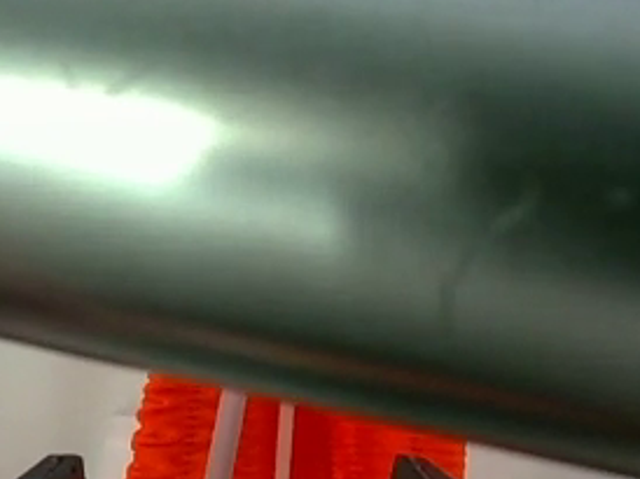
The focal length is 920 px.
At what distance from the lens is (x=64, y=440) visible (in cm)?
58.6

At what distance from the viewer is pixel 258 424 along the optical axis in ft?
0.793

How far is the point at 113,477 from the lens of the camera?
0.560 m

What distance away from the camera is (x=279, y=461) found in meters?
0.240

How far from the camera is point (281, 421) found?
0.803ft

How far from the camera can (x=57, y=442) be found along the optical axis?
1.919 feet

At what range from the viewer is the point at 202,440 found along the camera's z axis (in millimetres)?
228
